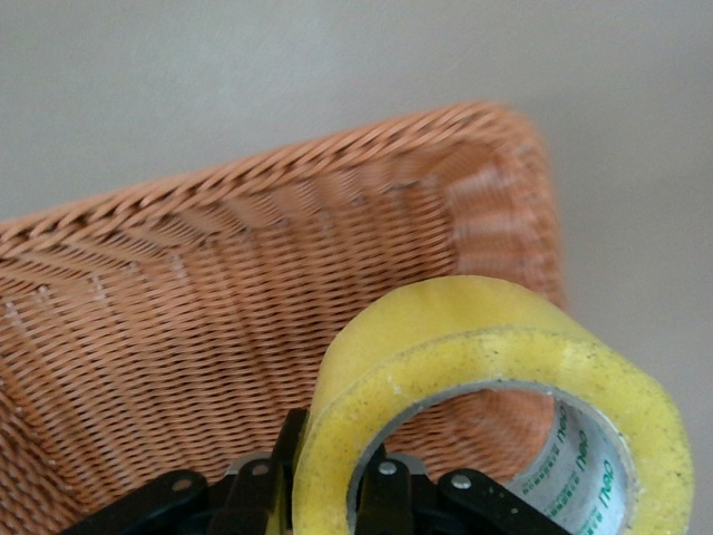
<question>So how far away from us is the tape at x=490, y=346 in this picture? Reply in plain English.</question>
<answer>I'd say 11.0 cm.</answer>
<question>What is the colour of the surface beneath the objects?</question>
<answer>The surface is grey.</answer>
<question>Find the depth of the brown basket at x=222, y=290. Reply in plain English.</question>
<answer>25.1 cm or so.</answer>
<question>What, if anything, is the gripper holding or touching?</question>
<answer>A roll of yellow tape.</answer>
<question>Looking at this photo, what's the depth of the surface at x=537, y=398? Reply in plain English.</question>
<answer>I'd say 24.3 cm.</answer>
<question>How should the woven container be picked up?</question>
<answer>It should be grasped by its rim, without pressing hard enough to bend the weave.</answer>
